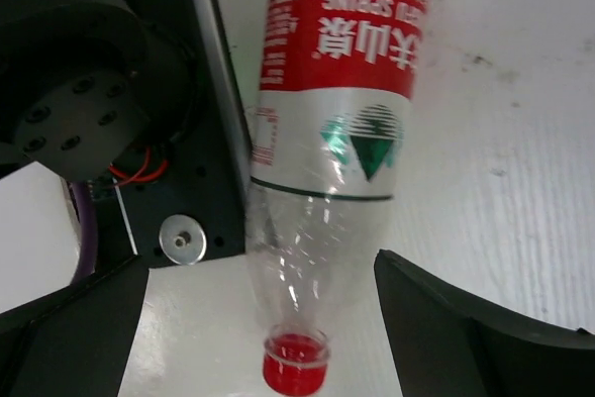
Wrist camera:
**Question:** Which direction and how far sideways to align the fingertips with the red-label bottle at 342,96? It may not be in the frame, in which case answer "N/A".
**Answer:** 3.1 centimetres right.

